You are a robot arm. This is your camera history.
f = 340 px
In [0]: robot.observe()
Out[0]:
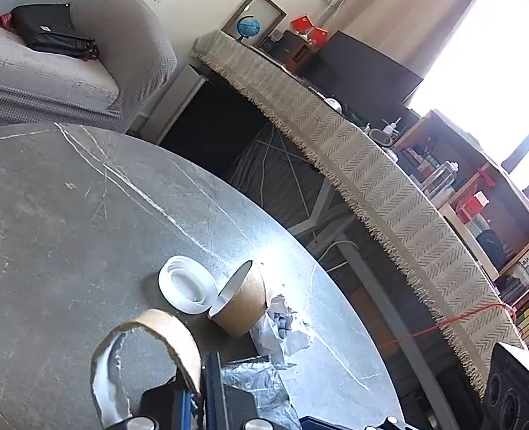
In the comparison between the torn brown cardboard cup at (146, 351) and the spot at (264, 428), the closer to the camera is the spot at (264, 428).
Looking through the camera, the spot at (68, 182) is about 0.20 metres away.
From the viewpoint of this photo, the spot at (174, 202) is 0.29 metres away.
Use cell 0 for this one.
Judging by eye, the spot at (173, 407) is 0.08 metres from the camera.
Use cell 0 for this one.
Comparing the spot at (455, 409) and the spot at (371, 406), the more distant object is the spot at (455, 409).
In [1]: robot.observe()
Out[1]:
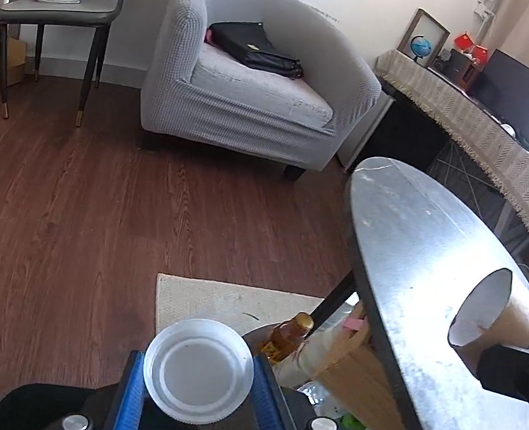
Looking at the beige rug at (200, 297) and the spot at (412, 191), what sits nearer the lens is the spot at (412, 191).
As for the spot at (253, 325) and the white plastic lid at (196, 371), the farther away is the spot at (253, 325).
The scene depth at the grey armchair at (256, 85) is 0.97 metres.
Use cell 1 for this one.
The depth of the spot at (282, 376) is 0.49 metres.
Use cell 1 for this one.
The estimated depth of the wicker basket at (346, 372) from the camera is 0.29 metres.
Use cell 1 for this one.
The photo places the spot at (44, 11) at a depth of 0.74 metres.
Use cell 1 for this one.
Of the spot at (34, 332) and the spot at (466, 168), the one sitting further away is the spot at (466, 168).
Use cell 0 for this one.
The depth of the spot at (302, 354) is 0.26 metres.
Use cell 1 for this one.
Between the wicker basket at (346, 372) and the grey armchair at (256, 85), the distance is 0.87 metres.
